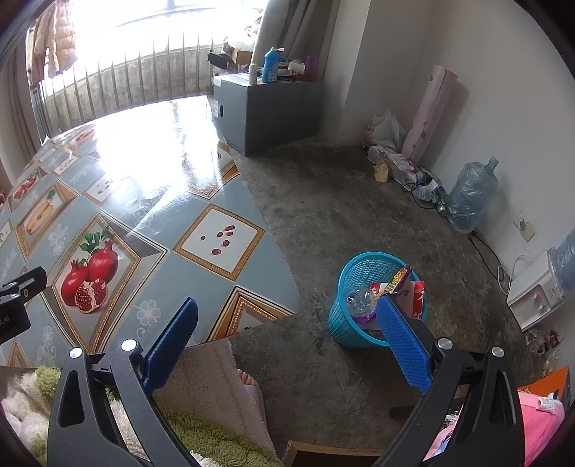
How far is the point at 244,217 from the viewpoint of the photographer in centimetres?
22.5

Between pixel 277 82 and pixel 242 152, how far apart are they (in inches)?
17.38

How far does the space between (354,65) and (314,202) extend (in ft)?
2.870

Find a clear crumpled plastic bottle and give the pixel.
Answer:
(358, 299)

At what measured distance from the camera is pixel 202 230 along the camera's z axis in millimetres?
205

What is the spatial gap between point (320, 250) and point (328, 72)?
47.19 inches

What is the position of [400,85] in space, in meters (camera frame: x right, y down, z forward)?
(0.800, -1.054, 1.104)

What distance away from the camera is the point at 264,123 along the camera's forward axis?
106.8cm

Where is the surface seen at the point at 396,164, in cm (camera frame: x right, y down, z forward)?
(66.6, -43.6, 114.7)

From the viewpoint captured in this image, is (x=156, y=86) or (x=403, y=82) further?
(x=156, y=86)

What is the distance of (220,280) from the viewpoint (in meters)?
0.175

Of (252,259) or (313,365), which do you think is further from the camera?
(313,365)

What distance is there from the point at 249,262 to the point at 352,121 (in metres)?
1.400

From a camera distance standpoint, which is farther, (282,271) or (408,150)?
(408,150)

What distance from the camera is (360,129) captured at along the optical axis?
1.320m

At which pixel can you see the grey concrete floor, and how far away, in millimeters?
[341,214], 955 millimeters

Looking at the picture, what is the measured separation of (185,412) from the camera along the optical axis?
0.459 feet

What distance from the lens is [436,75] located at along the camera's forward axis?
80.8 centimetres

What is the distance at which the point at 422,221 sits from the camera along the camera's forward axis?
3.340 feet
